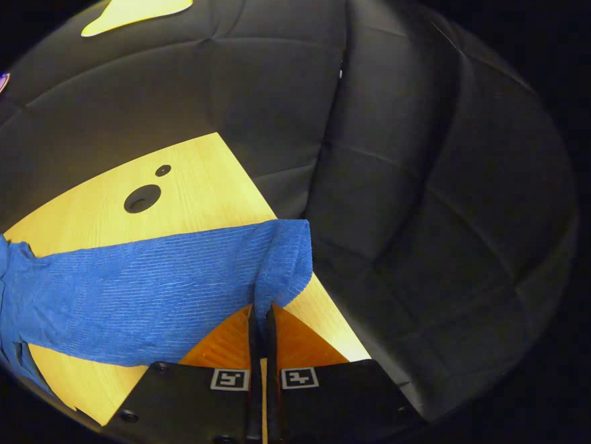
What's the depth to the can near 529,260 (centimetres)?
I can't find the can in this picture.
